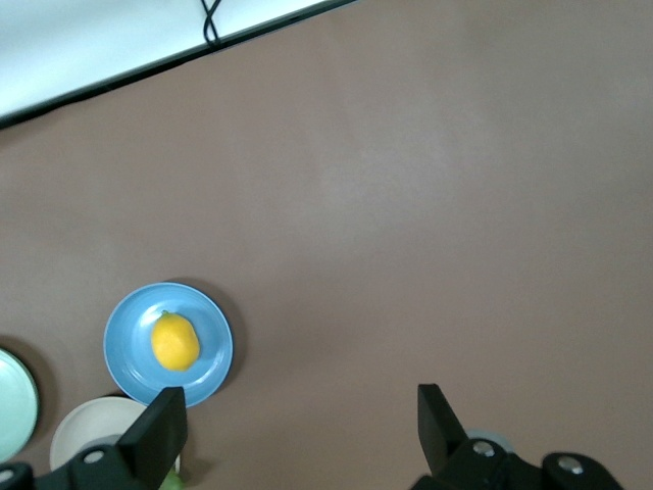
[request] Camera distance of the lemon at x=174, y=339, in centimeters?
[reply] It's 56.3 cm away.
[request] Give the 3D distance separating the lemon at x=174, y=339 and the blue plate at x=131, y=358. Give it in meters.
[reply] Around 0.116 m, point to point.
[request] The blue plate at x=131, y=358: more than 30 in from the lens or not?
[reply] no
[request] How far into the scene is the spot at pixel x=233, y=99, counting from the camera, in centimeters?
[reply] The camera is 60.9 cm from the spot at pixel x=233, y=99.
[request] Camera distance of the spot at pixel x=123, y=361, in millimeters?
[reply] About 615 mm.
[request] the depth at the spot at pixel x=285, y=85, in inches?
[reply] Somewhere near 23.9 in.
